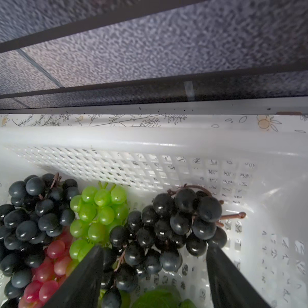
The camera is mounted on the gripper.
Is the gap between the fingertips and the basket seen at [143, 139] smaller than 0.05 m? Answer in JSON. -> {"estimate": false}
